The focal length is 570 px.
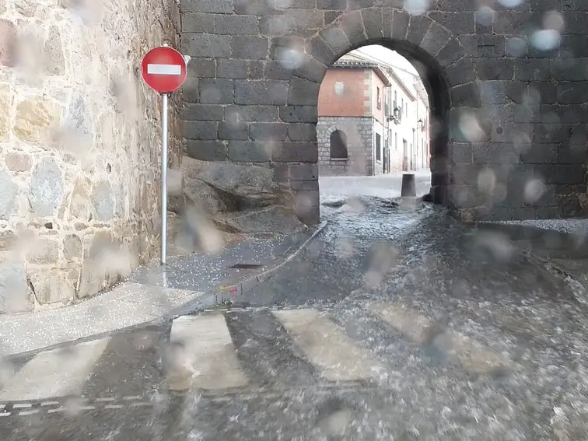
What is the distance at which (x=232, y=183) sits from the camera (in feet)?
26.7

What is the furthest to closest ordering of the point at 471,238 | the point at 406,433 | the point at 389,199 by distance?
the point at 389,199
the point at 471,238
the point at 406,433

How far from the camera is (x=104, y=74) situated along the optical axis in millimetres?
4725

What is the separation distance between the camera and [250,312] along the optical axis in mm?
3985

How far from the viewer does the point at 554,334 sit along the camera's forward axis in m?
3.21

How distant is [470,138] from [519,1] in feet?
7.17

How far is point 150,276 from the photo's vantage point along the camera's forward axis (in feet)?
16.7

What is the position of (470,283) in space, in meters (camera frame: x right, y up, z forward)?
(1.48, -0.53, 4.69)

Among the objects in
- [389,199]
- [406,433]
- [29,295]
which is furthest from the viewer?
[389,199]

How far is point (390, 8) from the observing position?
8370 mm

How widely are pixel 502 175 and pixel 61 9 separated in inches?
262

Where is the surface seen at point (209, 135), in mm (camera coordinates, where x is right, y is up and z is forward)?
(-1238, 1247, 8387)

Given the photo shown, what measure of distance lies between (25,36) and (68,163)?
0.91 meters

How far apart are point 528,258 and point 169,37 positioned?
5.21m

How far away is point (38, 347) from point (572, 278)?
4014 mm

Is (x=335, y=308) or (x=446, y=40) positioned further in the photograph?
(x=446, y=40)

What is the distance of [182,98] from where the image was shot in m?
8.31

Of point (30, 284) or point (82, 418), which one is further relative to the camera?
point (30, 284)

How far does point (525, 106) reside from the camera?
8.56m

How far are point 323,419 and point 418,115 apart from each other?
4797 cm

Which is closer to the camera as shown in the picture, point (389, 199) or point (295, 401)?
point (295, 401)

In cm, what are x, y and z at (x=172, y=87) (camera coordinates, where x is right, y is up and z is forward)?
(-113, 124, 533)

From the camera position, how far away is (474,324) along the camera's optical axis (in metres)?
3.48
